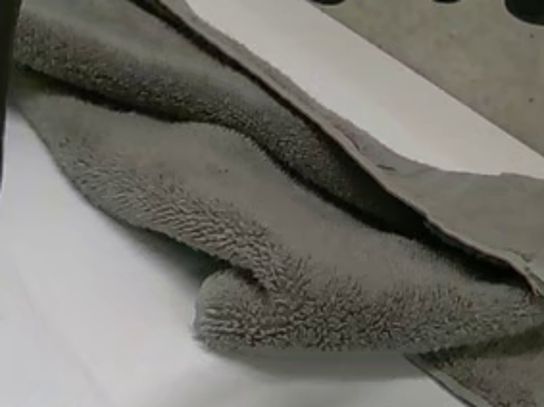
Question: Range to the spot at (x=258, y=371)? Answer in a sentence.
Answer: The range from the camera to the spot at (x=258, y=371) is 28.4 centimeters.

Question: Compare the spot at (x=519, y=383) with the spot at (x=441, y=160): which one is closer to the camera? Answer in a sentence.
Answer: In this photo, of the spot at (x=519, y=383) and the spot at (x=441, y=160), the one closer to the camera is the spot at (x=519, y=383).

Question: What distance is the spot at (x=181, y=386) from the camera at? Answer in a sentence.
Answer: The distance between the lens and the spot at (x=181, y=386) is 26.4 centimeters.

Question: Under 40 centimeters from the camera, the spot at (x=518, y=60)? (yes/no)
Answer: No.

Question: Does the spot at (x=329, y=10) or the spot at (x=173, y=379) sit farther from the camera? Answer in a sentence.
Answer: Ranking the spot at (x=329, y=10) and the spot at (x=173, y=379) by depth, the farther comes out as the spot at (x=329, y=10).

